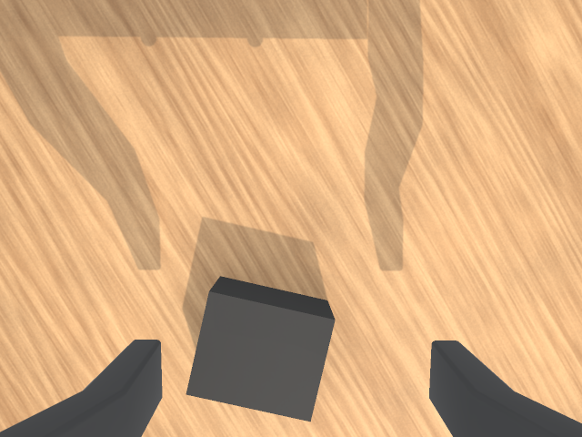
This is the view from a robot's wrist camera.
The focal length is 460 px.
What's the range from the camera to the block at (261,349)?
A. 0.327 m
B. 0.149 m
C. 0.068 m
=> B.
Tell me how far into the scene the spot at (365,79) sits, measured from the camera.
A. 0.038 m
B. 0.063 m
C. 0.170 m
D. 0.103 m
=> C.
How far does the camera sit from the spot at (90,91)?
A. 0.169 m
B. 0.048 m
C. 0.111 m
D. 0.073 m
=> A.
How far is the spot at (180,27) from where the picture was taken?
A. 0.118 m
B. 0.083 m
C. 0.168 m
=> C.
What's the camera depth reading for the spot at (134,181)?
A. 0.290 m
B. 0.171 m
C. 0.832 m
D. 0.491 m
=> B.
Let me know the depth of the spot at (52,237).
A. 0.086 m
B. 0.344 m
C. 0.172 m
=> C.
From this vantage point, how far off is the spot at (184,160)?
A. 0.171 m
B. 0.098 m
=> A.
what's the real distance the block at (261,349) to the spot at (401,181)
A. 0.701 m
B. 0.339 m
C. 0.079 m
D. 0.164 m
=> C.
